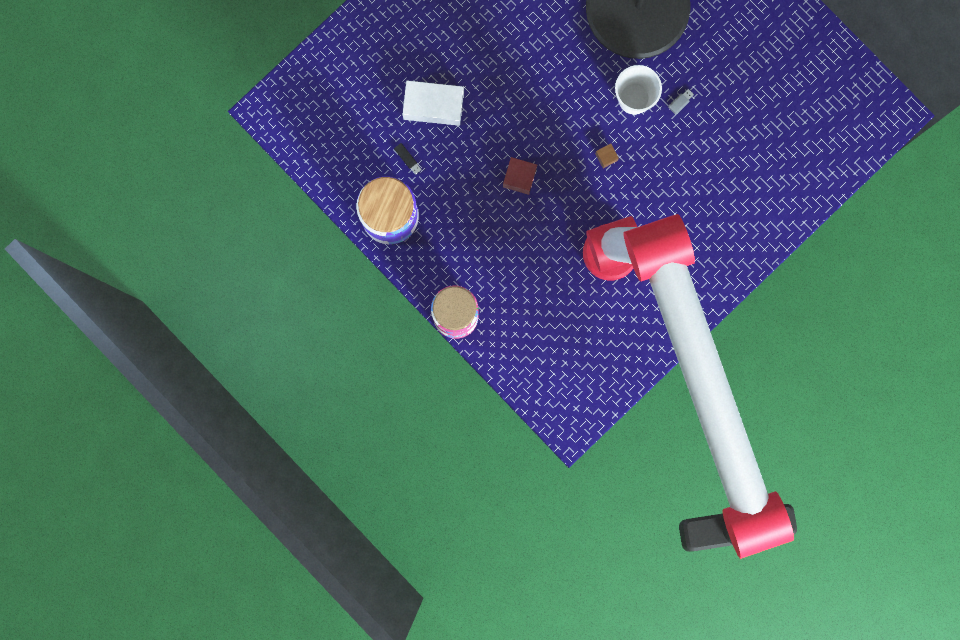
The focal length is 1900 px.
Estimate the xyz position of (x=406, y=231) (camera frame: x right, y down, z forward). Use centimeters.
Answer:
(-10.8, -13.0, 277.8)

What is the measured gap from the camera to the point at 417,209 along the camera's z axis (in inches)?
110.86

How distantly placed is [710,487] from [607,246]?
3.396ft

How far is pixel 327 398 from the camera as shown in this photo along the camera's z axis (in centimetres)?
355.5

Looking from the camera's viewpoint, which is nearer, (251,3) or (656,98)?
(656,98)

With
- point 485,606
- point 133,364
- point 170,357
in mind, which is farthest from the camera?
point 485,606

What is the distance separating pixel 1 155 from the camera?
3.590m

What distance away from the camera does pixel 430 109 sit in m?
2.830

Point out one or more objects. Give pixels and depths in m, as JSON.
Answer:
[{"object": "jar", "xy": [455, 311], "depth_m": 2.696}, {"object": "block", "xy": [433, 103], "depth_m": 2.831}]

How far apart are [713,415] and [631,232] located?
241 mm

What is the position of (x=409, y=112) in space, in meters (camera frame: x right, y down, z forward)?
(-0.105, -0.310, 2.830)

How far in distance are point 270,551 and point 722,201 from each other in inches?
46.48

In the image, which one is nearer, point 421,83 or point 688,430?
point 421,83

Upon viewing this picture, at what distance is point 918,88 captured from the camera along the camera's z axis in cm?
283.8

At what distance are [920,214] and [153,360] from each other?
5.037ft

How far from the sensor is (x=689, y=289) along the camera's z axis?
2267mm

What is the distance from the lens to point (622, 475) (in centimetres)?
354.3

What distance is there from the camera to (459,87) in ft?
9.293
